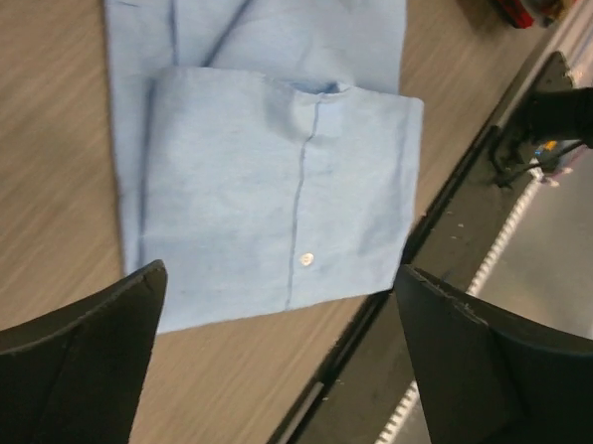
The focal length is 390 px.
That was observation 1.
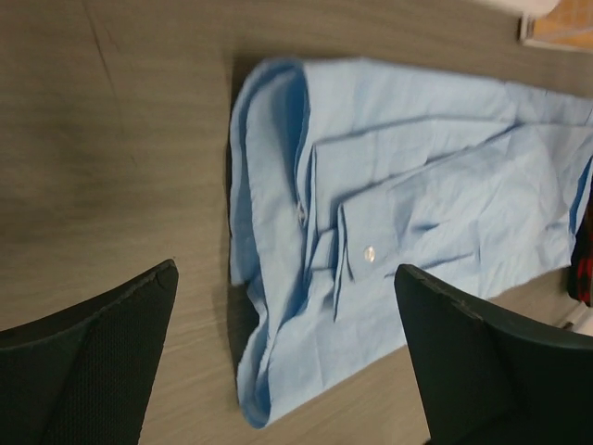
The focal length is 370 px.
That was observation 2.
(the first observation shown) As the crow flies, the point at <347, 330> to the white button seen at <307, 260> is 0.115m.
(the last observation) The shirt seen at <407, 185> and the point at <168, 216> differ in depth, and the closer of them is the point at <168, 216>.
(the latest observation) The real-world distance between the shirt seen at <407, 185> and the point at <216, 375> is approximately 0.202m.
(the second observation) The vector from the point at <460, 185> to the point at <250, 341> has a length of 0.239m.
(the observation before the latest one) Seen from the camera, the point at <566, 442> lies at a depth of 0.065m.
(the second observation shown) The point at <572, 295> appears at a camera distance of 0.726m.
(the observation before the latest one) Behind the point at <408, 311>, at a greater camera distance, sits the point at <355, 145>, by 0.202m.
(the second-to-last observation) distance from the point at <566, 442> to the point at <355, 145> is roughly 0.291m
